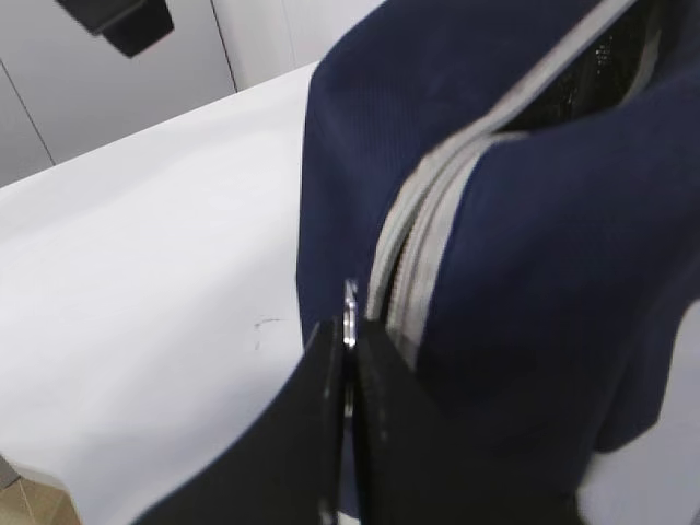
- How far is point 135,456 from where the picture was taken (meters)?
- That's 0.310 meters.
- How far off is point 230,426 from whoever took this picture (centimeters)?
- I'd estimate 31.6 centimeters.
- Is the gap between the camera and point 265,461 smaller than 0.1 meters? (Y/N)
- Y
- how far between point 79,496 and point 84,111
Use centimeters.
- approx 92.6 centimeters
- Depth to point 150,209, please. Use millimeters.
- 533 millimeters or so.
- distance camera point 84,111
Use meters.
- I'd estimate 1.048 meters.
